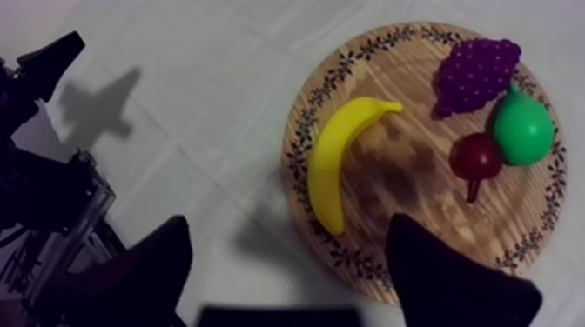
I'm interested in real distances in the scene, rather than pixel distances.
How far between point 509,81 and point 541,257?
184mm

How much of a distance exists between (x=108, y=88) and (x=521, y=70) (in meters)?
0.541

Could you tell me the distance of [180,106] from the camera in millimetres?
393

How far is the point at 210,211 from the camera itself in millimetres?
353

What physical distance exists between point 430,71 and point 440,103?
5.7cm

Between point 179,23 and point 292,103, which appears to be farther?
point 179,23

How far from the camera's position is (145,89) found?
411 mm

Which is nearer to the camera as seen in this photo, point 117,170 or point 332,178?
point 332,178

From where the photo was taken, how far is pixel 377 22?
0.368 metres

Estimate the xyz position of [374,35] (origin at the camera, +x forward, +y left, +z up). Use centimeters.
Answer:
(35.4, -8.1, 14.5)

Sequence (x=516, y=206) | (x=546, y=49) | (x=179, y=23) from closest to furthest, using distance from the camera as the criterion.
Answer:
1. (x=516, y=206)
2. (x=546, y=49)
3. (x=179, y=23)

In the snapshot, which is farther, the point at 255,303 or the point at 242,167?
the point at 242,167

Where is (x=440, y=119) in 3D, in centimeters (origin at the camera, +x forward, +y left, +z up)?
(32.7, -14.3, 4.7)

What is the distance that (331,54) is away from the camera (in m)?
0.357

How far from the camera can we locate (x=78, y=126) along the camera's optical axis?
42.5 centimetres

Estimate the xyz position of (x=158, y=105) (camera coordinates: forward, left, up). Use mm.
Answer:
(401, 185, 76)

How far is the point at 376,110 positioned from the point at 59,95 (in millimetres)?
502

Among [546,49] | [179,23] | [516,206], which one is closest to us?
[516,206]

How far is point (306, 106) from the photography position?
0.350 meters

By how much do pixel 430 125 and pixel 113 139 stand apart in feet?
1.285

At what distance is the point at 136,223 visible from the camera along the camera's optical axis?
36.8cm

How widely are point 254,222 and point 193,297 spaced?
4.36 inches

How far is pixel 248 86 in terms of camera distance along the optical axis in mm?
380
